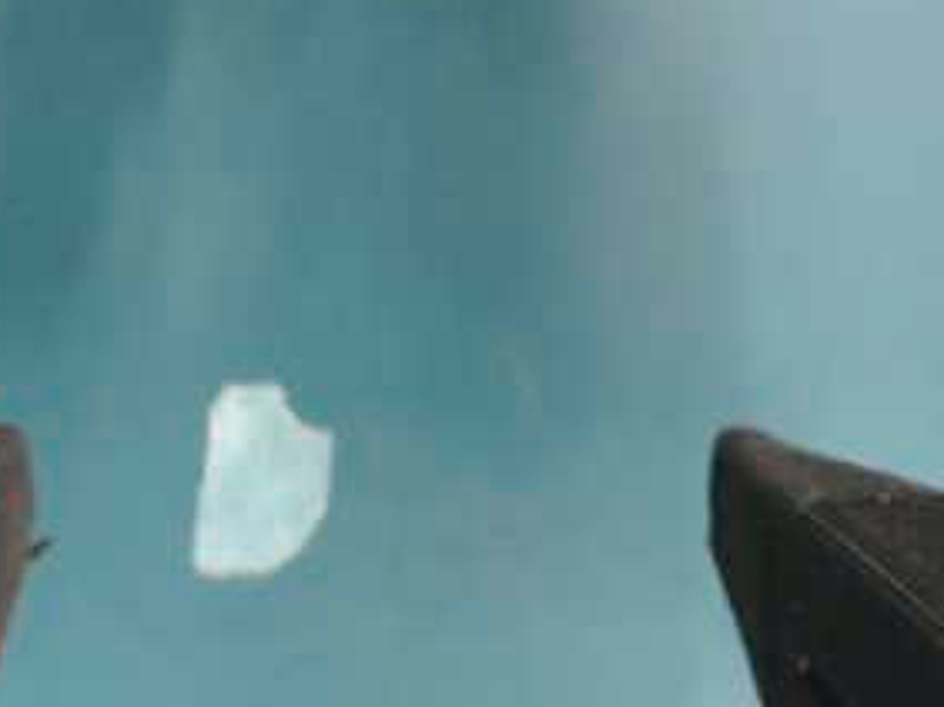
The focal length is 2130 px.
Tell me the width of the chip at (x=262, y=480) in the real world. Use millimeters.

12

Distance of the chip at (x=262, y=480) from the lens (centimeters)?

18.9

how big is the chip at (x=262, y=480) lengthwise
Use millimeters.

17

